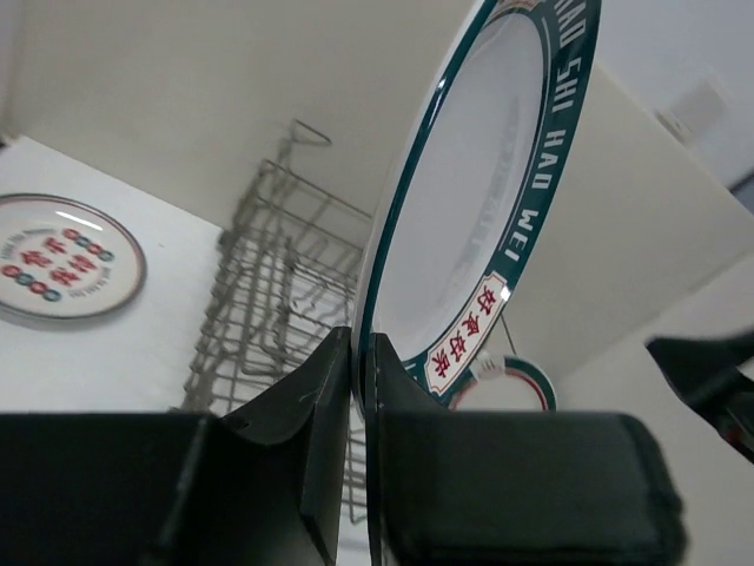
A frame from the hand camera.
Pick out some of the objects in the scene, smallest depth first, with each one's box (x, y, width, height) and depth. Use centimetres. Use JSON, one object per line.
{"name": "white plate with red print", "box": [0, 193, 146, 127], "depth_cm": 56.5}
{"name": "metal wire dish rack", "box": [181, 120, 190, 404], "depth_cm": 80.2}

